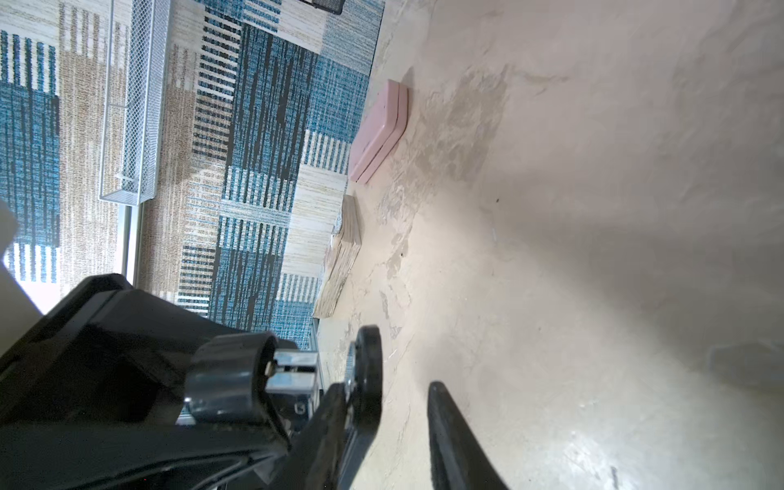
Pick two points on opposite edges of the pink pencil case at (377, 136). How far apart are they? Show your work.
Real size ≈ 15.5 cm
Edge pixels: (352, 180), (406, 87)
Size in the image = √((406 - 352)² + (180 - 87)²) = 108 px
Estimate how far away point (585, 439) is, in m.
0.12
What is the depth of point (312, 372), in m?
0.10
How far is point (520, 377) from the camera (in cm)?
14.9
